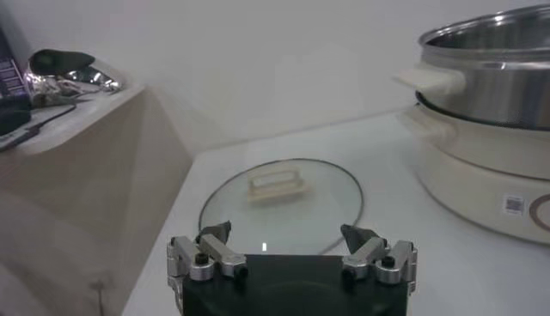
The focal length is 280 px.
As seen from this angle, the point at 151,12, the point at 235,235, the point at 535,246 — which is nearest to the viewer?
the point at 535,246

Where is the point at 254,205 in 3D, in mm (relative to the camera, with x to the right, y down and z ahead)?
(-38, 81, 494)

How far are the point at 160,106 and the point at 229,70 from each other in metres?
0.198

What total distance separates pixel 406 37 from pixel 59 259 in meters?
1.226

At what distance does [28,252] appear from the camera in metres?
0.914

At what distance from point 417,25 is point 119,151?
0.799 m

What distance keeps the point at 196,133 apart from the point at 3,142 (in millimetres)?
392

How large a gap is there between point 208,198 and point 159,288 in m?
0.193

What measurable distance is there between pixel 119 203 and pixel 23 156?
488mm

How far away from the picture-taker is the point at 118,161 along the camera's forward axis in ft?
2.521

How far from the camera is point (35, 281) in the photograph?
3.207 ft

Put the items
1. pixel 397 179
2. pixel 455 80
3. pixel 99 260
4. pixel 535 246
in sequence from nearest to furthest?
pixel 455 80, pixel 535 246, pixel 397 179, pixel 99 260

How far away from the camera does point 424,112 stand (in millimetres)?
365

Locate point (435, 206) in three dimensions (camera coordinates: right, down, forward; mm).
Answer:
(230, 68, 407)

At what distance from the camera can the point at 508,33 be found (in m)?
0.424

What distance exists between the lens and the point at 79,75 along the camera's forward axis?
58.8 cm

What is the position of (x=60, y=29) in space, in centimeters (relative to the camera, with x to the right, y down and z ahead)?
(-47.2, -28.3, 61.2)

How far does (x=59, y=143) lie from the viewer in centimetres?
40.0

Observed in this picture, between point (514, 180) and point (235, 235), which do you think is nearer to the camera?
point (514, 180)

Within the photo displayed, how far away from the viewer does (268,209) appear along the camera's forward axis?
47.9 cm

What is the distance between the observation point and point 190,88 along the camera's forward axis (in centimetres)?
68.2

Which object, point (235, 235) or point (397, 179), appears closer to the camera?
point (235, 235)
